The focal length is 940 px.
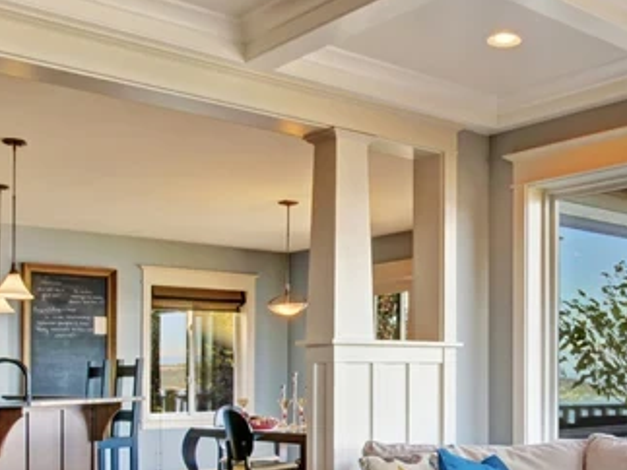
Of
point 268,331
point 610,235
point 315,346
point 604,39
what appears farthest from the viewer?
point 268,331

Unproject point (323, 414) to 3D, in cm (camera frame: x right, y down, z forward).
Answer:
(5, 88, 451)

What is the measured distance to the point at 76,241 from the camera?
30.1ft

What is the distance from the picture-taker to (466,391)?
5025 millimetres

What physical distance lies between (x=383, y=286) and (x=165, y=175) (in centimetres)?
297

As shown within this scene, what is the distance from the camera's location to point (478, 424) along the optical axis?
5053 millimetres

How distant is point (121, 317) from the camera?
365 inches

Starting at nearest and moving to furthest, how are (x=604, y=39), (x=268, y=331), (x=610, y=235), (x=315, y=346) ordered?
(x=604, y=39), (x=315, y=346), (x=610, y=235), (x=268, y=331)

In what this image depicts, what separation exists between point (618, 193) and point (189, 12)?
270 cm

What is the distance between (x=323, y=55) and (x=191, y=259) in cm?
572

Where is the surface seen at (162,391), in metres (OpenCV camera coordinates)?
(-1.51, 1.60, 9.53)

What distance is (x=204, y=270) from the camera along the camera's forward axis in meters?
9.90

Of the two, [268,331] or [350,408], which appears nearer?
[350,408]

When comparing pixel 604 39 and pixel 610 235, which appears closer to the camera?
pixel 604 39

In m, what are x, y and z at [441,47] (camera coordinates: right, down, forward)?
(0.58, -0.81, 4.26)

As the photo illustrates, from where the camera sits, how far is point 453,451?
12.9 feet

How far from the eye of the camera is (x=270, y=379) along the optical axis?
33.4 ft

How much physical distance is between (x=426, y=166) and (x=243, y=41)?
4.61ft

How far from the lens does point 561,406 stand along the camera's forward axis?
502 centimetres

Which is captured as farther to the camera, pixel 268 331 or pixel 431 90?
pixel 268 331

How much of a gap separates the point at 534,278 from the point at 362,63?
4.94 ft

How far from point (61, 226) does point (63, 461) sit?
3724mm

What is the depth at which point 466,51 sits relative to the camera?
170 inches
